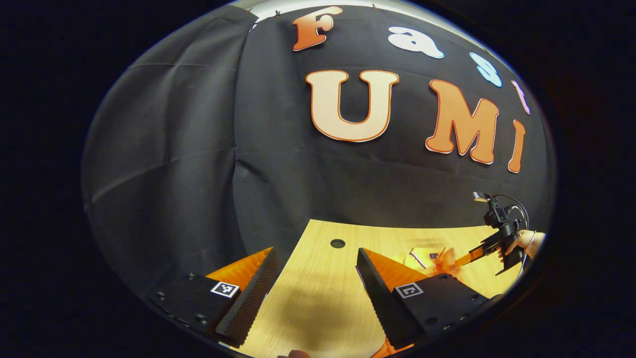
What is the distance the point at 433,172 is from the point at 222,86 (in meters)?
0.881

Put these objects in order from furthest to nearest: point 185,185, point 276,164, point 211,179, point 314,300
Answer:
point 276,164
point 211,179
point 185,185
point 314,300

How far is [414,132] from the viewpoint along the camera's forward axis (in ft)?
1.484

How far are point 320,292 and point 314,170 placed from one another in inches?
19.08

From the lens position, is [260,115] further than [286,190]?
No

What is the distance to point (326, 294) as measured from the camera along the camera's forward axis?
333 millimetres

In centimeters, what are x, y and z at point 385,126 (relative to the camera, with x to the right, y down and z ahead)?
(23.2, -22.3, 47.8)

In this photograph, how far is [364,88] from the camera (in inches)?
17.63

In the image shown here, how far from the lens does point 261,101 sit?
0.505 m

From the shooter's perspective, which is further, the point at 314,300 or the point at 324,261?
the point at 324,261

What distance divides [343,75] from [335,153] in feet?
1.140

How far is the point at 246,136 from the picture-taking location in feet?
1.774

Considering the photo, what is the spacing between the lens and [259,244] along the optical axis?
2.175 ft

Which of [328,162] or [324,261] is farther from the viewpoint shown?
[328,162]

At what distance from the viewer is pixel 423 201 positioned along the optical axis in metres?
0.559

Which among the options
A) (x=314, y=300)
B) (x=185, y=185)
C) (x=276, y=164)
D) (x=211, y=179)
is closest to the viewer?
(x=314, y=300)

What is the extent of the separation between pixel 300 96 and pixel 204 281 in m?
0.658

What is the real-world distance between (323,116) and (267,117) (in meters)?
0.212

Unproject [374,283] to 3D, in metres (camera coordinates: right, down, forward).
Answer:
(0.041, 0.082, 0.088)

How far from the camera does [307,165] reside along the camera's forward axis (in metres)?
0.614

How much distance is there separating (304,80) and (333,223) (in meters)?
0.705

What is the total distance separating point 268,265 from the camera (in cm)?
11.3

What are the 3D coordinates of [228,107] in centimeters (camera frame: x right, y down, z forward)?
(-33.6, -32.4, 46.2)
